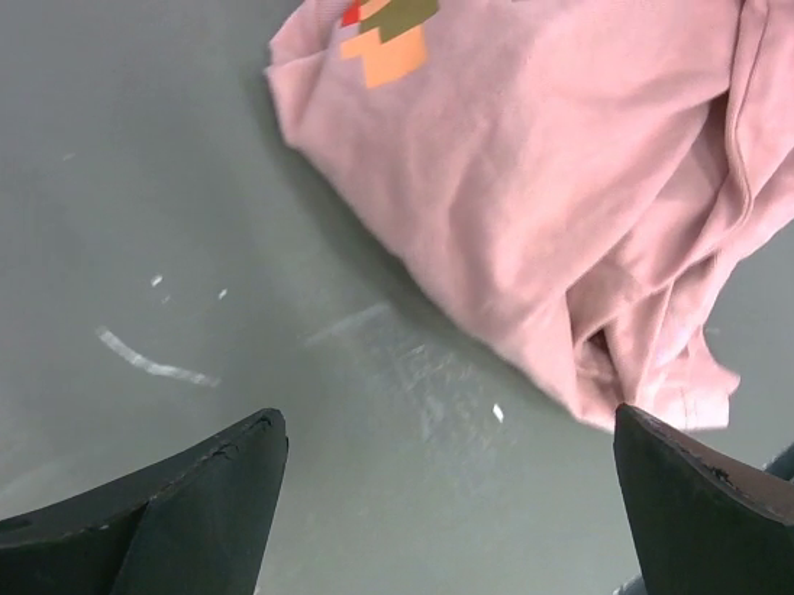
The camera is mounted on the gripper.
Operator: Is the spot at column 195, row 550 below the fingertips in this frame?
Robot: Yes.
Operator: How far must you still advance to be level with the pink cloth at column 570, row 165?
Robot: 0.080 meters.
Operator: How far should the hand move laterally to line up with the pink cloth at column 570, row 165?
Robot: Right 0.039 meters.
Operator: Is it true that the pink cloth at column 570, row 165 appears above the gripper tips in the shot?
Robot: Yes.
